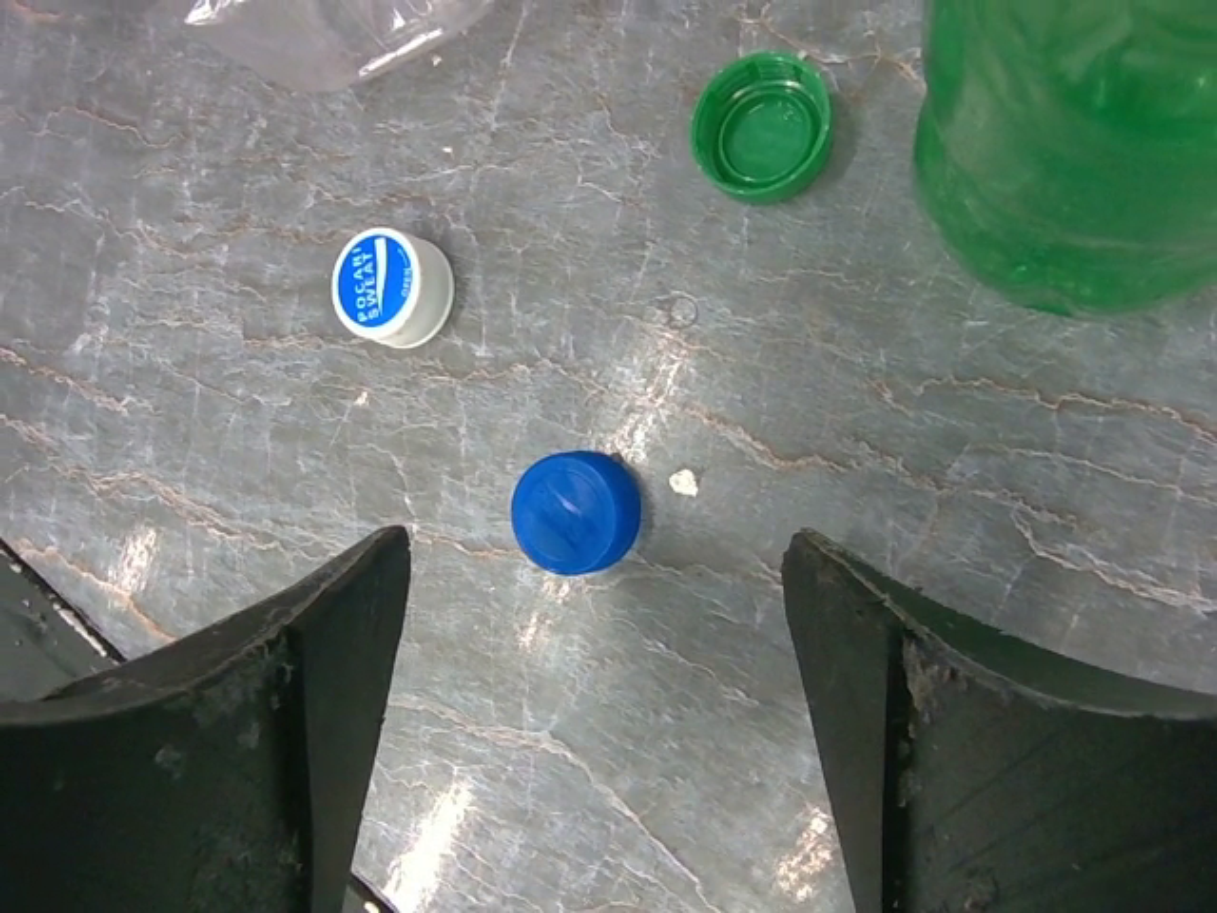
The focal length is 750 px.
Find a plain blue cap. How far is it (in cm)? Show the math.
Pixel: (577, 503)
Endpoints: (512, 513), (639, 513)
Size in pixels = 639 - 512 = 127 px
Actual size ~ 3.1 cm
Depth = focal length * actual size / size in pixels = 750 * 3.1 / 127 = 18.3 cm
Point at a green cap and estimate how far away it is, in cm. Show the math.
Pixel: (763, 115)
Endpoints: (762, 52), (762, 202)
Size in pixels = 202 - 52 = 150 px
Actual size ~ 3.2 cm
Depth = focal length * actual size / size in pixels = 750 * 3.2 / 150 = 16.0 cm
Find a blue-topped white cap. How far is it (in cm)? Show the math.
Pixel: (390, 290)
Endpoints: (336, 269), (449, 307)
Size in pixels = sqrt((449 - 336)**2 + (307 - 269)**2) = 119 px
Actual size ~ 3.2 cm
Depth = focal length * actual size / size in pixels = 750 * 3.2 / 119 = 20.2 cm
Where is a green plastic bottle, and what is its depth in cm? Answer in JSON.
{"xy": [1067, 132], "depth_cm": 7.7}
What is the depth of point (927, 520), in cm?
15.9
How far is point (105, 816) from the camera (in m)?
0.059
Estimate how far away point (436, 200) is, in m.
0.205
